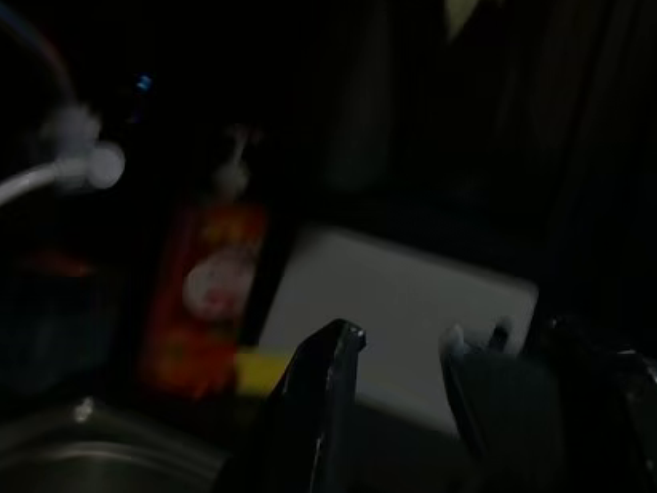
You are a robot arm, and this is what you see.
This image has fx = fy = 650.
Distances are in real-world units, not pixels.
Question: Please give distance of point (173, 392) from point (51, 442). Reply in plain English.
Answer: That's roughly 4.6 inches.

Question: How far is point (605, 72) from where the picture was taken? Reply in plain English.
Answer: That's 25.3 inches.

Question: Of point (173, 392) and point (79, 140), which lies nearer to the camera? Reply in plain English.
Answer: Point (79, 140) is closer to the camera.

